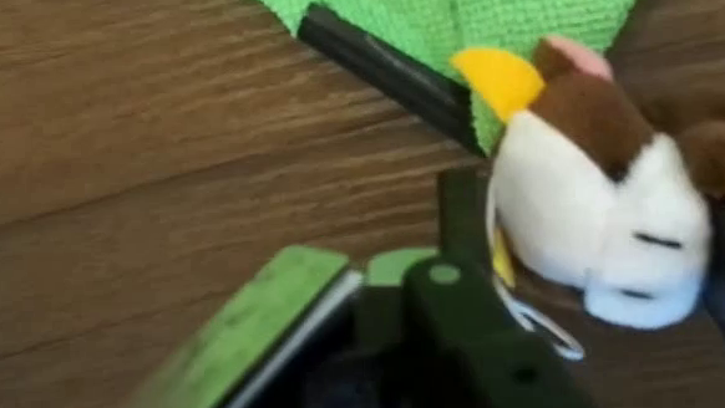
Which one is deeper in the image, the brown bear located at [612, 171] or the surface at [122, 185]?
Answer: I think the surface at [122, 185].
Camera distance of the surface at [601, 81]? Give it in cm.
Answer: Roughly 16.4 cm from the viewpoint.
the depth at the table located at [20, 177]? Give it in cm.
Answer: Its depth is about 22.6 cm.
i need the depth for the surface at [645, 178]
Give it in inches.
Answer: Depth: 6.0 in.
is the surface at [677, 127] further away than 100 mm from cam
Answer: yep
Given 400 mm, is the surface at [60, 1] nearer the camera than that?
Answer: yep
